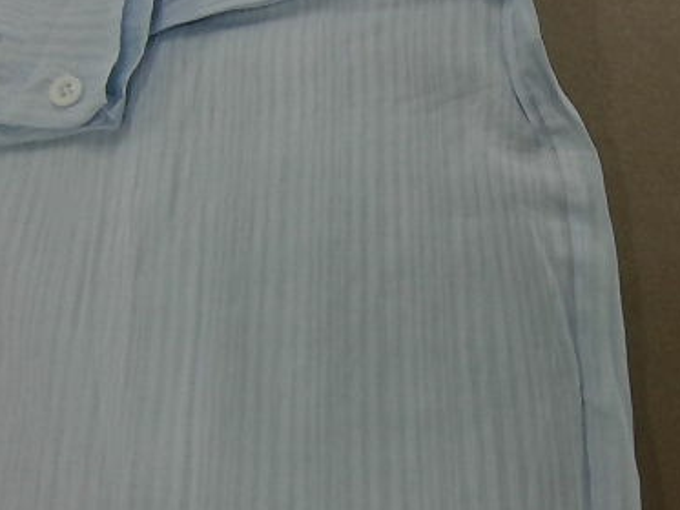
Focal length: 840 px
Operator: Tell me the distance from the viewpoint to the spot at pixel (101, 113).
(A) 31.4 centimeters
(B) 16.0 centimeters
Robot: (A) 31.4 centimeters
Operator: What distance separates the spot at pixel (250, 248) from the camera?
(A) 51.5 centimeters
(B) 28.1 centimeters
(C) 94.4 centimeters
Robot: (B) 28.1 centimeters
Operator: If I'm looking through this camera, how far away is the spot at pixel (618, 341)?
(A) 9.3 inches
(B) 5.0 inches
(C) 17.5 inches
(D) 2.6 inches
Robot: (A) 9.3 inches
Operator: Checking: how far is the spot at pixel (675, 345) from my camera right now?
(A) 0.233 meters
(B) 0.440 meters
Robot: (A) 0.233 meters
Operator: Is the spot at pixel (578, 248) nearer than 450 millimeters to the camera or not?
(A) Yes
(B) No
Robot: (A) Yes
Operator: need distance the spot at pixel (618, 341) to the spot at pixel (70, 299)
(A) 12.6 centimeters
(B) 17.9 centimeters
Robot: (B) 17.9 centimeters
